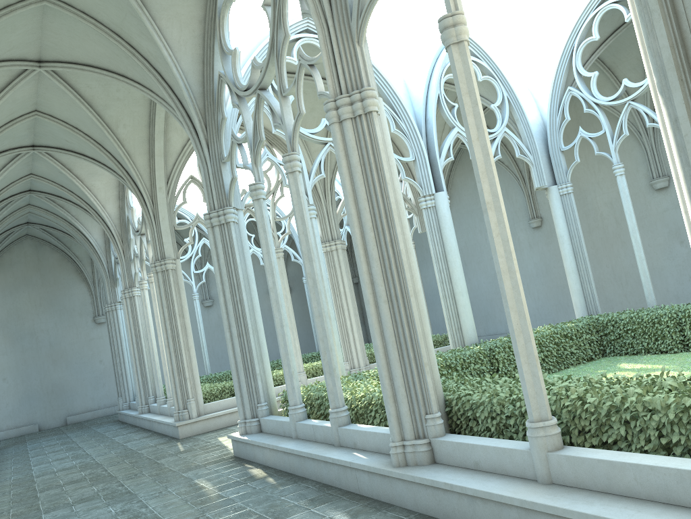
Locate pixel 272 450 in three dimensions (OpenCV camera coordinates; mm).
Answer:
(-1021, 2683, 8422)

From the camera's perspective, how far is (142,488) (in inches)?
348

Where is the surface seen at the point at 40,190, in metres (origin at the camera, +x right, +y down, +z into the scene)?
(-9.55, -2.16, 18.72)

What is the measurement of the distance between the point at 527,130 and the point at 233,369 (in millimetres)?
8940

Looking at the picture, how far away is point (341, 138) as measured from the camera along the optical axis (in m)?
6.11

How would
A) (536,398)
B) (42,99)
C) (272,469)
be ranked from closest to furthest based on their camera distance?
1. (536,398)
2. (272,469)
3. (42,99)

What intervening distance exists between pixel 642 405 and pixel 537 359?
75 cm

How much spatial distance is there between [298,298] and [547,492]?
1010 inches

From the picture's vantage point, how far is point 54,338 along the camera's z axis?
79.2 feet

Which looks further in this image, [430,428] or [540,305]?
[540,305]

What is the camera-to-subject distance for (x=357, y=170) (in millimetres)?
6023

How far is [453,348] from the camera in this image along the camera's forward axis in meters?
12.1

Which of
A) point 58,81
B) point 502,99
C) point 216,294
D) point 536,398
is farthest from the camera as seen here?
point 216,294

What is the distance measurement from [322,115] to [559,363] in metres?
8.41

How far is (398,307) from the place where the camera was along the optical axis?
230 inches

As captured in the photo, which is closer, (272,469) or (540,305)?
(272,469)

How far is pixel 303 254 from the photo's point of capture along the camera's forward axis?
24.8 ft

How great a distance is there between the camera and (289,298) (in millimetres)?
15524

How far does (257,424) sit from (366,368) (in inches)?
266

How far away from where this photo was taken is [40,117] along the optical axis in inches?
532

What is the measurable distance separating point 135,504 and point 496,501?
5.35m

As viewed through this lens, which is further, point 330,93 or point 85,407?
point 85,407

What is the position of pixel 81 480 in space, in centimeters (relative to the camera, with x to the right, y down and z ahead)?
(-463, 387, 1052)
